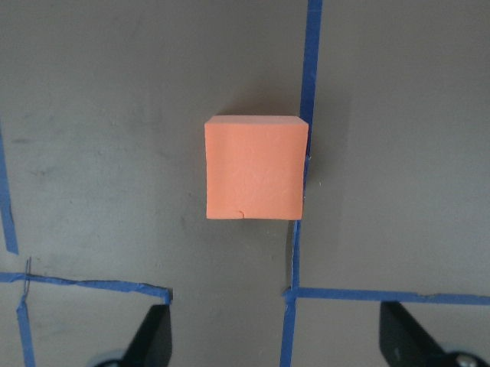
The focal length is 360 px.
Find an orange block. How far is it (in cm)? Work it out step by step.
Pixel: (254, 152)
Endpoints: (207, 166), (303, 168)
Size in the image = √((303 - 207)² + (168 - 166)²) = 96 px
True size ≈ 5.8 cm
Depth = focal length · true size / size in the image = 360 · 5.8 / 96 = 21.8 cm
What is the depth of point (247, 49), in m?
0.253
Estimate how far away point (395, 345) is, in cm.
13.0
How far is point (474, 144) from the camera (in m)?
0.268
